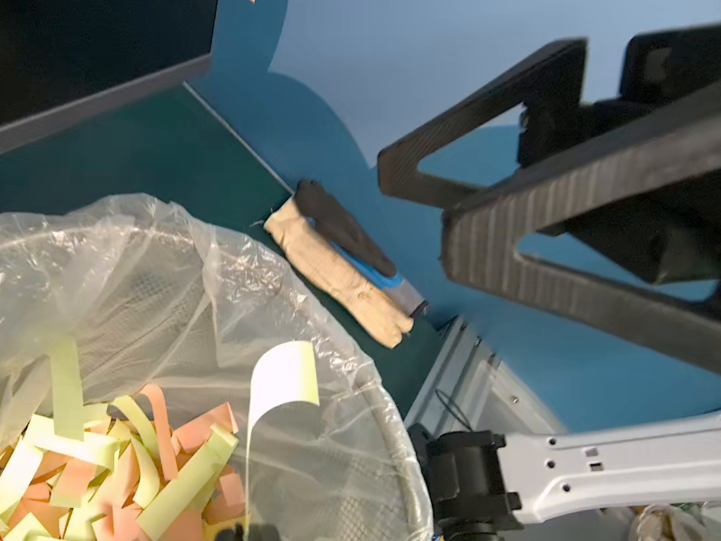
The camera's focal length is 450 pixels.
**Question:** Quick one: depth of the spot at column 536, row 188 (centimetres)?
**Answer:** 10.4 cm.

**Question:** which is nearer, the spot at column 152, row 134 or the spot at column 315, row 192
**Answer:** The spot at column 152, row 134.

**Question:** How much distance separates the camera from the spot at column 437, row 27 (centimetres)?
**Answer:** 57.6 cm.

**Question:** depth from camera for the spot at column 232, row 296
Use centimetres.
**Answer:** 21.6 cm.

